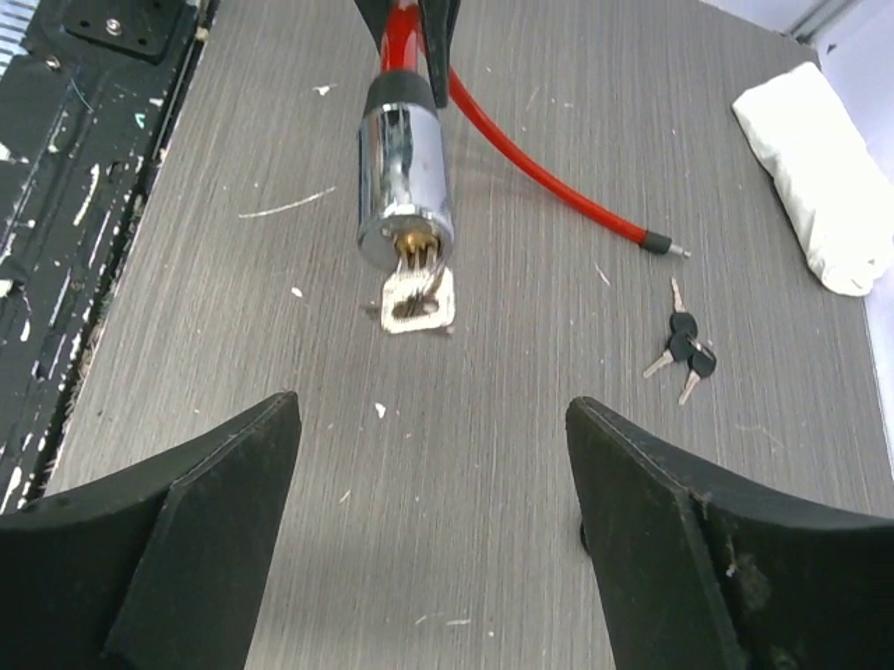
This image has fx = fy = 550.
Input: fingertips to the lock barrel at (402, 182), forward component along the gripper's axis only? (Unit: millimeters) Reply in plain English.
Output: Projected onto the approach axis, the distance from the fingertips to the lock barrel at (402, 182) comes to 32 millimeters.
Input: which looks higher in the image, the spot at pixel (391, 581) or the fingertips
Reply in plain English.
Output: The fingertips are higher in the image.
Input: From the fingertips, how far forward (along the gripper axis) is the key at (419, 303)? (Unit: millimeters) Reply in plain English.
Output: Moving straight along its axis, the tool tip reaches the level of the key at (419, 303) after 7 millimeters.
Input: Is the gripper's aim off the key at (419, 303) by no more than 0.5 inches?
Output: no
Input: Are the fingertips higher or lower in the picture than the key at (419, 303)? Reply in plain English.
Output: In the picture, the fingertips appear lower than the key at (419, 303).
